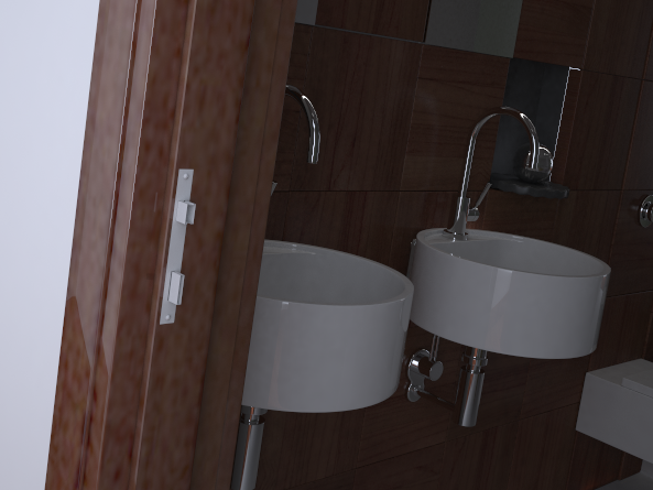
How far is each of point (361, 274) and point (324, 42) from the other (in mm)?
447

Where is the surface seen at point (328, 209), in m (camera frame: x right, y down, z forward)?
(0.00, -0.07, 1.96)

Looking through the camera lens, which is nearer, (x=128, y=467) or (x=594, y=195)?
(x=128, y=467)

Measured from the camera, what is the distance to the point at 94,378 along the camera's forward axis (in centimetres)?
87

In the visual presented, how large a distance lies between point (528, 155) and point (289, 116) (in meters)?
0.77

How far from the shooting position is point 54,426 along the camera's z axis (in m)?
0.91

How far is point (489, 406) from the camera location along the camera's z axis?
254 cm

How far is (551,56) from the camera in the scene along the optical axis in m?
2.36

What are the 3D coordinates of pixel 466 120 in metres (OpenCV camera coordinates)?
(0.32, -0.28, 2.19)

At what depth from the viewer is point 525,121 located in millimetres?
2023

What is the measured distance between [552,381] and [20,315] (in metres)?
1.94

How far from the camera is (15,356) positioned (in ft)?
3.53

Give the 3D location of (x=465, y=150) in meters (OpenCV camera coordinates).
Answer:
(0.31, -0.21, 2.14)

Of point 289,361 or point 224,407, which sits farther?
point 289,361

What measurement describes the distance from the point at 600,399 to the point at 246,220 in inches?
83.6

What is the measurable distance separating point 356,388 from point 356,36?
734mm

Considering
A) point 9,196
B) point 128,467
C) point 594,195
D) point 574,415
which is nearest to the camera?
point 128,467

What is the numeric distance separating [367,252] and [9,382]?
1078 mm

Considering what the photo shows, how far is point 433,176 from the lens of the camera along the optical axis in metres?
2.16

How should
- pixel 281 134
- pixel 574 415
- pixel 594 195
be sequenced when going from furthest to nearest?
pixel 574 415
pixel 594 195
pixel 281 134

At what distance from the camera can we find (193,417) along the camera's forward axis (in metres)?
0.91

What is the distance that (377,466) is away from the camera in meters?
2.27
